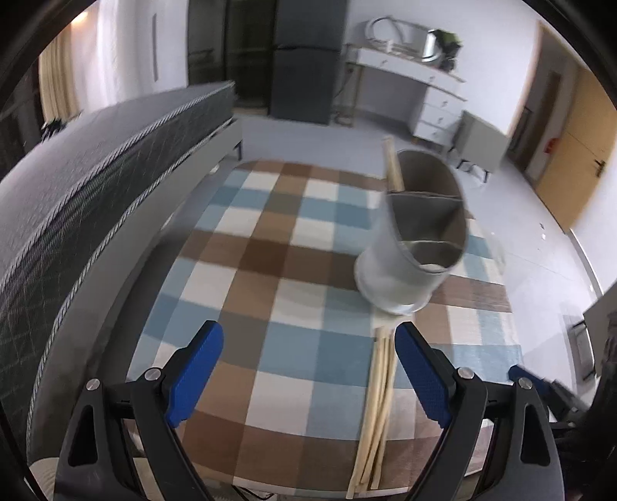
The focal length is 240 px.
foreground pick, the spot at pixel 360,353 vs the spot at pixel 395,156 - The spot at pixel 395,156
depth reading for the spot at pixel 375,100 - 72.8 in
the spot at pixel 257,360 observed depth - 9.8 in
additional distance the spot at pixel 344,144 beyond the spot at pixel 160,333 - 48.4 in
